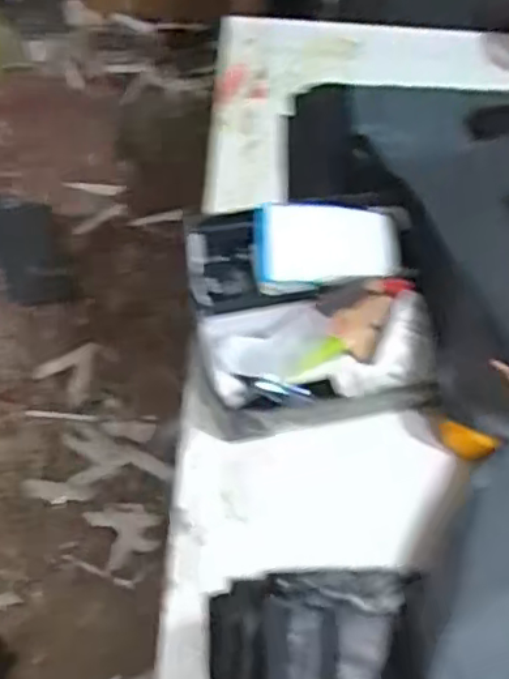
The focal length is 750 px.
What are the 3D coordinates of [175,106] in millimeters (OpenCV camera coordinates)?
(-203, -603, 1963)

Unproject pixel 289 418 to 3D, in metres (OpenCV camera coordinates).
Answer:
(0.028, 0.064, 0.602)

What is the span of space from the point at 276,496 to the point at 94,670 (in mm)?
972

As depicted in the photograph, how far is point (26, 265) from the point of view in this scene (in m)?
1.89

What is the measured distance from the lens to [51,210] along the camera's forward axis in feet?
6.51

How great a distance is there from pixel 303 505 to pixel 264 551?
47mm

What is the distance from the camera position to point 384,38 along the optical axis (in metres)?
0.88

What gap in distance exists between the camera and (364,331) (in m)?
0.65

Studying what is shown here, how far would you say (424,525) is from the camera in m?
0.58

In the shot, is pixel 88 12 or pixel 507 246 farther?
pixel 88 12

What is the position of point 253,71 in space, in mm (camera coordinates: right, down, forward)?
(0, -294, 828)

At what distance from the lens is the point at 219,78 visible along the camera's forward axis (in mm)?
826

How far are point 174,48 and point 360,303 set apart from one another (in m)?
1.60

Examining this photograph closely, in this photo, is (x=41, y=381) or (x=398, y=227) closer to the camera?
(x=398, y=227)

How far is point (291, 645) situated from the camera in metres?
0.52

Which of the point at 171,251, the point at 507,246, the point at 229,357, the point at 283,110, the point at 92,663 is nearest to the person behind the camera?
the point at 229,357

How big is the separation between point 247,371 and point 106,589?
928mm

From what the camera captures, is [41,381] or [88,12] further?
[88,12]

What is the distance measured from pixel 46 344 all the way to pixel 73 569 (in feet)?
1.72

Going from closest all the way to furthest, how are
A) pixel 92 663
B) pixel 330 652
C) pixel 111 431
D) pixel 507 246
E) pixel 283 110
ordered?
pixel 330 652 → pixel 507 246 → pixel 283 110 → pixel 92 663 → pixel 111 431

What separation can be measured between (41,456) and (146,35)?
47.38 inches

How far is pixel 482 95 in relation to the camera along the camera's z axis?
0.81 m

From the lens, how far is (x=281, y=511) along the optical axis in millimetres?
588
